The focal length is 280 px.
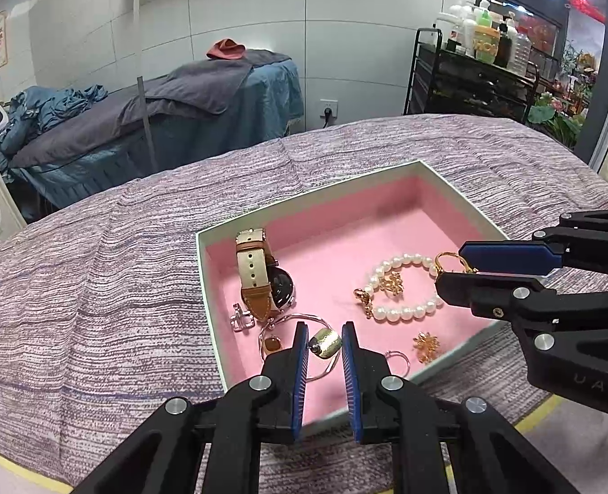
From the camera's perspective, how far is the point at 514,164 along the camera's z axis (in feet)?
0.947

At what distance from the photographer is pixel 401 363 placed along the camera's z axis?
16.1 cm

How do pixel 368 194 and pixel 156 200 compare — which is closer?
pixel 368 194

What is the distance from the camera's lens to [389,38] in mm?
930

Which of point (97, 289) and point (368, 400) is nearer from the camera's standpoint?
point (368, 400)

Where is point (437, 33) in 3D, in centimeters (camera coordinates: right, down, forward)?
(36.5, -62.3, 54.7)

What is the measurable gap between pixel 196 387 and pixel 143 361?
4.8cm

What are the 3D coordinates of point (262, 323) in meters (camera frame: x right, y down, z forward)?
(-0.030, 0.054, 0.192)

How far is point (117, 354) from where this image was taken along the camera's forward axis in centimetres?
16.9

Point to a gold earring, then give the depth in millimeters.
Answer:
[327, 342], 118 millimeters

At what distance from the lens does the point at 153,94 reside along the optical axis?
2.004 feet

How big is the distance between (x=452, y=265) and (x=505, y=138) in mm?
321

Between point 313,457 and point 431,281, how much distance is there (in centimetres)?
15.3

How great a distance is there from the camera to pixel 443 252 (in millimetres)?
213

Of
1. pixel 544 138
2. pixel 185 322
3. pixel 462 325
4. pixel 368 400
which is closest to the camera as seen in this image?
pixel 368 400

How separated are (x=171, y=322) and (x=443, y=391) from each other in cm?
19.9

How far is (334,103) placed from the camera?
123.0 centimetres

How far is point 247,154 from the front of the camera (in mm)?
369
